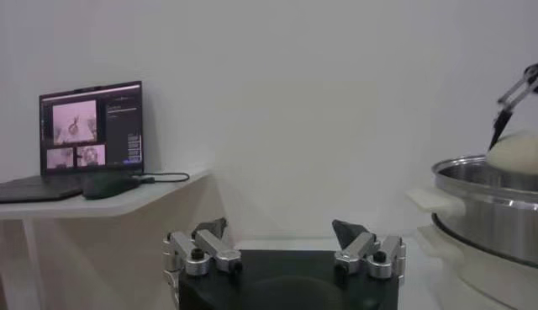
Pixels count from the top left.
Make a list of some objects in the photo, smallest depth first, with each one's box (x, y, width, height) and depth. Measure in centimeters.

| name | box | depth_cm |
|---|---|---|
| metal steamer pot | [408, 156, 130, 112] | 29.5 |
| black computer mouse | [82, 174, 59, 26] | 50.7 |
| black laptop | [0, 81, 144, 122] | 78.8 |

